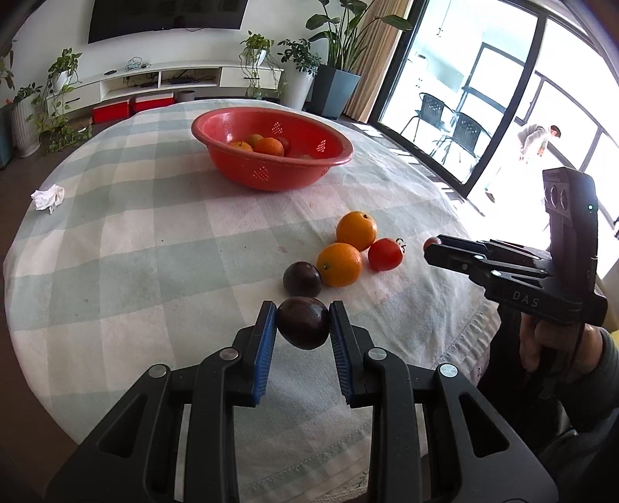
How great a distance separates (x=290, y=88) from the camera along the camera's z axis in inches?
69.96

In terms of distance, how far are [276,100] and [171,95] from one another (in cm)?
93.1

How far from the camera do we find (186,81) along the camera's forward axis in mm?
1442

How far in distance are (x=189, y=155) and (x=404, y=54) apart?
2826 mm

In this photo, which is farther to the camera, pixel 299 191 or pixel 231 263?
pixel 299 191

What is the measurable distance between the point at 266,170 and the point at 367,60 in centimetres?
266.9

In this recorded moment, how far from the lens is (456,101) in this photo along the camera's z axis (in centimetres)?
173.2

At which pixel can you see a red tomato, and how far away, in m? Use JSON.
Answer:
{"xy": [384, 254], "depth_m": 0.207}

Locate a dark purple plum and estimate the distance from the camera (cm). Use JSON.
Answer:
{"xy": [303, 322], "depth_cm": 10.6}

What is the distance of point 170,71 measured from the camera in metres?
1.332

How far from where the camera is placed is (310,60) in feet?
5.286

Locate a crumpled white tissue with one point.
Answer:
(48, 197)

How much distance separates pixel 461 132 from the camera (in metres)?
1.788

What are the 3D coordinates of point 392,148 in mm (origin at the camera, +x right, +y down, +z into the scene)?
(868, -954, 2045)

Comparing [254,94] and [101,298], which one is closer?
[101,298]

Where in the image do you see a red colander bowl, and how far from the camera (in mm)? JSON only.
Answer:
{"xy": [271, 170], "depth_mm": 216}

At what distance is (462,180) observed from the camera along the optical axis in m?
1.864

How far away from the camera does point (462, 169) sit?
1.903m

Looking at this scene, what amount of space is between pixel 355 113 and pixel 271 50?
1.184 metres

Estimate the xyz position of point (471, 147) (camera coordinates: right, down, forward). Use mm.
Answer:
(1648, -973, 1748)

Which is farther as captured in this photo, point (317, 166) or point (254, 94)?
point (254, 94)
